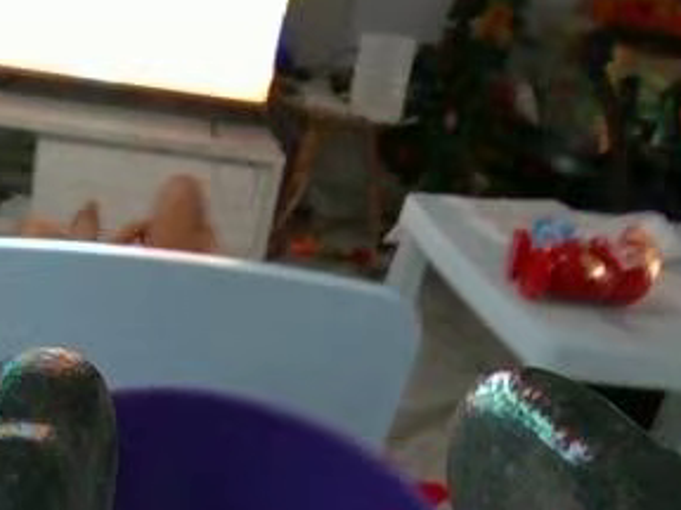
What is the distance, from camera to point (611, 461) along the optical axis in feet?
0.26

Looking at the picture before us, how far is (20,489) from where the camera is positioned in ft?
0.22

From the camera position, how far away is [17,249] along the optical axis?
0.69 meters

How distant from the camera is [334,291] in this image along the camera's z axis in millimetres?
759

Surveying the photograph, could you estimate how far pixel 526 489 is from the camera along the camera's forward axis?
8.7 cm

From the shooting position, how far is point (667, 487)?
0.249ft

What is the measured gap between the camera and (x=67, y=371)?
88 mm

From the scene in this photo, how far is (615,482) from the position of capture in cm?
7.6

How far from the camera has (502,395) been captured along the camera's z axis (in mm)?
99
